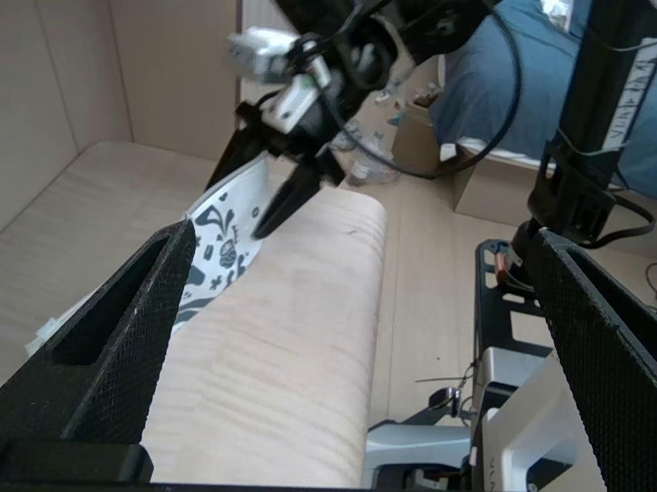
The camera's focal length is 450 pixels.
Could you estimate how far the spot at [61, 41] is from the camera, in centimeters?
42 cm
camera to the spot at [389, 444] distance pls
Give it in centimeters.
73 cm
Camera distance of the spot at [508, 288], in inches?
26 in
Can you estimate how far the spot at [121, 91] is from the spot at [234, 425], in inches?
15 in
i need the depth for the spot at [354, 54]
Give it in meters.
0.39 m
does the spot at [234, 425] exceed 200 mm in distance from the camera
Yes
